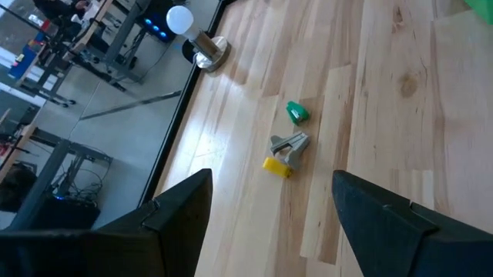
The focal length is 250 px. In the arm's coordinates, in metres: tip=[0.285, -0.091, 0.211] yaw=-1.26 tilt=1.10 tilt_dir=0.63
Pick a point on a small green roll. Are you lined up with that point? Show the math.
Small green roll: at (297, 113)
Where the gripper would land if it went straight down: (369, 266)
Error right in the image ≈ -0.039 m
Error up in the image ≈ 0.212 m
Image right, in the arm's axes = (cos(yaw), sin(yaw)) = (cos(-1.26), sin(-1.26)) = (0.306, -0.952)
Image up, in the arm's axes = (-sin(yaw), cos(yaw)) = (0.952, 0.306)
Move = error right · image right + error up · image up = -0.039 · (0.306, -0.952) + 0.212 · (0.952, 0.306) = (0.190, 0.102) m
Goal = tip + move = (0.285, -0.091) + (0.190, 0.102) = (0.475, 0.011) m
Length of the move = √(0.190² + 0.102²) = 0.216 m
Lined up (within 0.02 m)? 0.216 ≥ 0.02, so no
